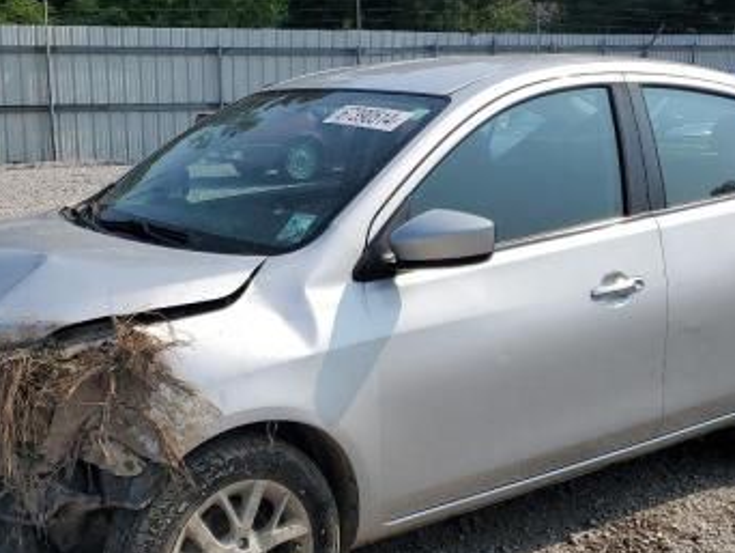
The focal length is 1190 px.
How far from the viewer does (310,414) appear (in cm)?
335

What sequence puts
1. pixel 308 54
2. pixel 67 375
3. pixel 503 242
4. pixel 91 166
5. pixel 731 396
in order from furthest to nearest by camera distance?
pixel 308 54 > pixel 91 166 > pixel 731 396 > pixel 503 242 > pixel 67 375

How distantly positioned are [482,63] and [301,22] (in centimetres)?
3078

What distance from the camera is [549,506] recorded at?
15.5ft

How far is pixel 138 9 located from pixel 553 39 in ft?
31.8

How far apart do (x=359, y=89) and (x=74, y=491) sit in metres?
1.93

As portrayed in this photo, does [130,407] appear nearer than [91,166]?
Yes

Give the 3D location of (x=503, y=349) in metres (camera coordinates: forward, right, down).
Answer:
(3.78, 0.43, 0.23)

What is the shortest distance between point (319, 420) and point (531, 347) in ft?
2.76

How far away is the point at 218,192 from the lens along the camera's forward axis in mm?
4074

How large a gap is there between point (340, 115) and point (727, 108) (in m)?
1.66

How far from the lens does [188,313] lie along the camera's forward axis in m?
3.28

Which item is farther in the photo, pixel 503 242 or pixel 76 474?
pixel 503 242

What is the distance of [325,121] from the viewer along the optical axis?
418 cm

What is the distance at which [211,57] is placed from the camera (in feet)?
70.3

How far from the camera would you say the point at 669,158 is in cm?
450

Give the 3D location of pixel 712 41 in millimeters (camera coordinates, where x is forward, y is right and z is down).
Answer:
(27292, 7718, -5233)

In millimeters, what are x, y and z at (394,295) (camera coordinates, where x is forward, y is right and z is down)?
(3587, 80, 59)

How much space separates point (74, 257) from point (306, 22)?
31941 mm

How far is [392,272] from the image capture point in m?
3.60

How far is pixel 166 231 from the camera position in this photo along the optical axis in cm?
388

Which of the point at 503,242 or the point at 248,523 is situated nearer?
the point at 248,523

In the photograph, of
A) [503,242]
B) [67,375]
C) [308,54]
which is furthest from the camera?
[308,54]
